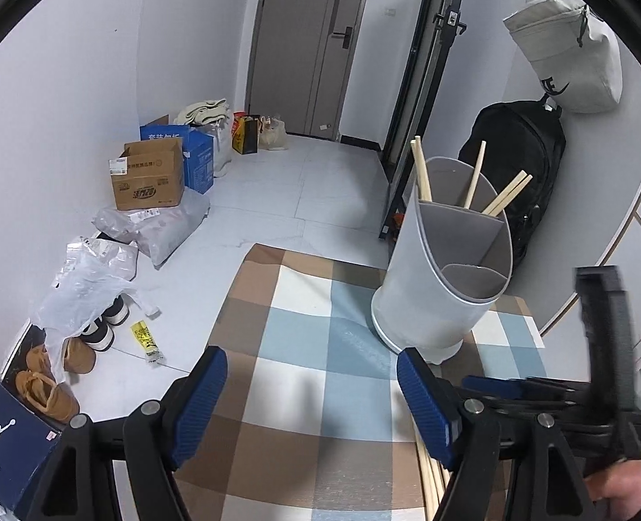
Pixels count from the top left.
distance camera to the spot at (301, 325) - 10.7 inches
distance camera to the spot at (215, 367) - 3.8 inches
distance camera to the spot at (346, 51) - 70.0 inches
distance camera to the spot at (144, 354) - 23.3 inches
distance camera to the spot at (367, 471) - 6.6 inches
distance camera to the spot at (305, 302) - 11.7 inches
